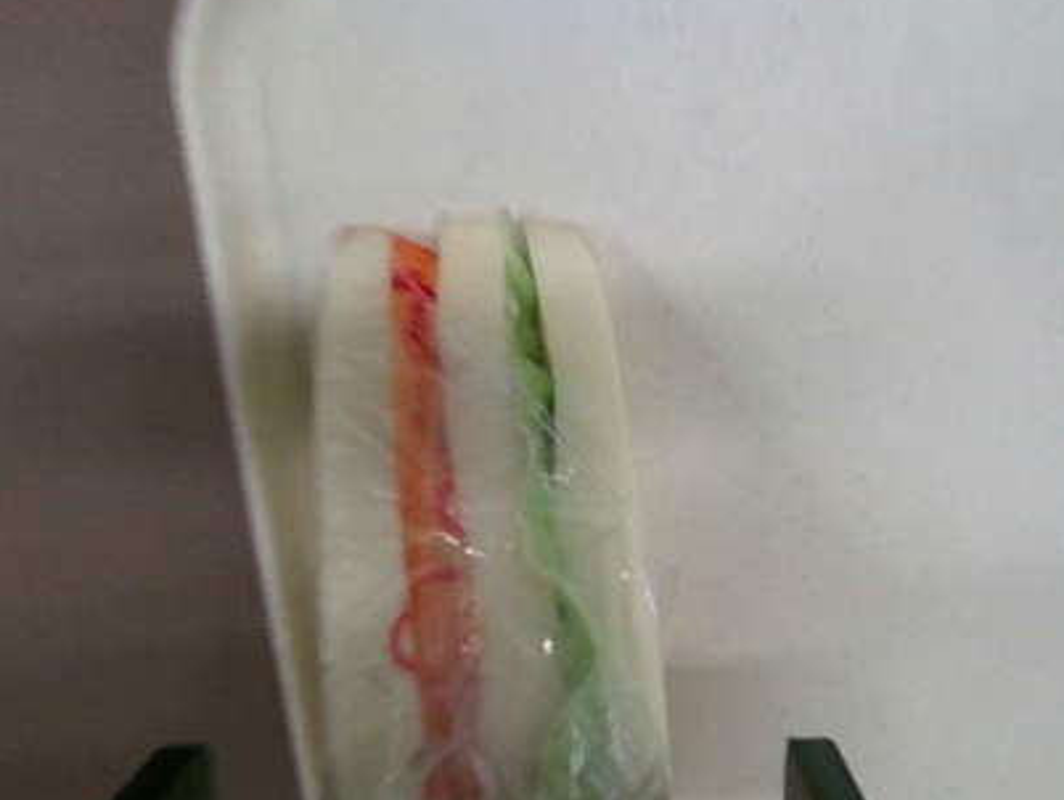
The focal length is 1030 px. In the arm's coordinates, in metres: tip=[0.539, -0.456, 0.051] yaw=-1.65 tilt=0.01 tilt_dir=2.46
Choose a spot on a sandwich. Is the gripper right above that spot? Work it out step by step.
Sandwich: at (483, 645)
Spot straight below the gripper: (563, 748)
Offset right in the picture ≈ -0.010 m
Offset up in the picture ≈ 0.025 m
Picture right, in the arm's axes = (cos(yaw), sin(yaw)) = (cos(-1.65), sin(-1.65)) = (-0.079, -0.997)
Picture up, in the arm's axes = (-sin(yaw), cos(yaw)) = (0.997, -0.079)
Move = offset right × picture right + offset up × picture up = -0.010 × (-0.079, -0.997) + 0.025 × (0.997, -0.079) = (0.026, 0.008) m
Target = tip + move = (0.539, -0.456) + (0.026, 0.008) = (0.565, -0.448) m
Distance to move = √(0.026² + 0.008²) = 0.027 m
Lined up (within 0.02 m)? 0.027 ≥ 0.02, so no
